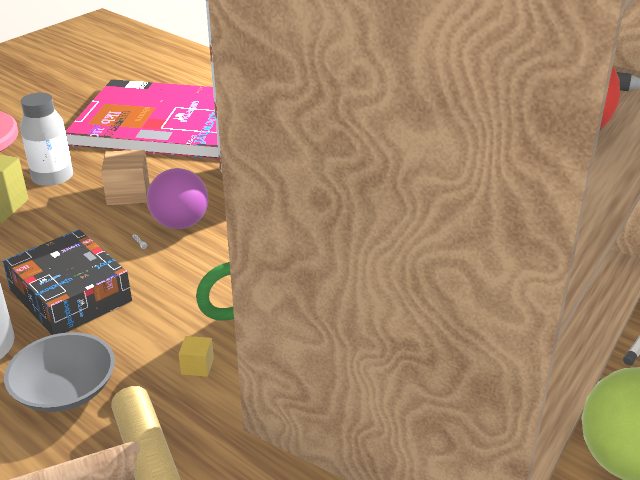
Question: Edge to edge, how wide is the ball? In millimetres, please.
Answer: Close to 54 mm.

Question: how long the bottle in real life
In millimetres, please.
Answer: It measures roughly 92 mm.

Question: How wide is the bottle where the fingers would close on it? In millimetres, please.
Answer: My estimate is 41 mm.

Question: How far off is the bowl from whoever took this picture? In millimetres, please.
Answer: I'd estimate 661 mm.

